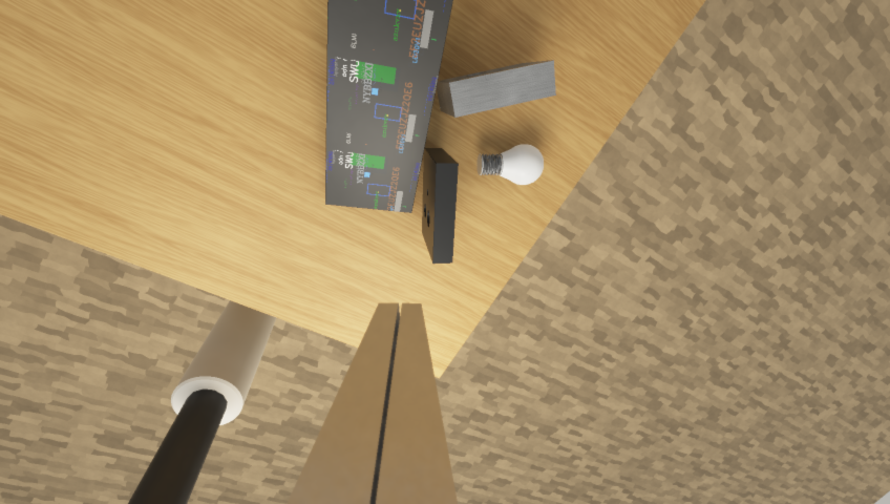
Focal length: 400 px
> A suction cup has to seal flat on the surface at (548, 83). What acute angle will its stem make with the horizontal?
Approx. 90 degrees.
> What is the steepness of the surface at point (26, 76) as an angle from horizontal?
Approx. 0 degrees.
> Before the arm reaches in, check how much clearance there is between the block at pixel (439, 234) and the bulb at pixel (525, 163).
Approx. 4.2 cm.
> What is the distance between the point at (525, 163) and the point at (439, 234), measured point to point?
Approx. 13.6 cm.
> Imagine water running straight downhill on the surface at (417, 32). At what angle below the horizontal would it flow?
Approx. 20 degrees.
